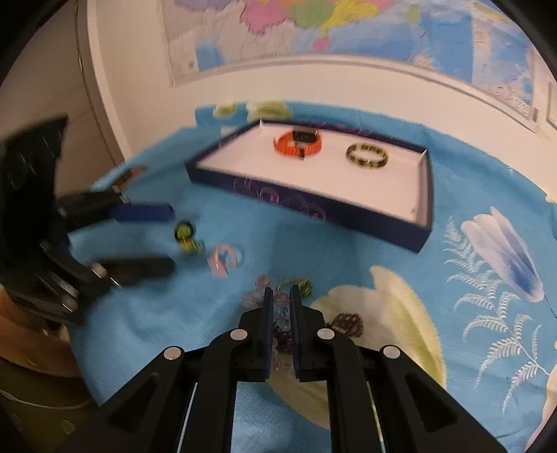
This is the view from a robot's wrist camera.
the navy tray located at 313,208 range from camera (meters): 0.19
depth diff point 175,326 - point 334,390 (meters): 0.09
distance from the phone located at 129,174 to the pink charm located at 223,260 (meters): 0.33
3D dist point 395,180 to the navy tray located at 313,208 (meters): 0.13
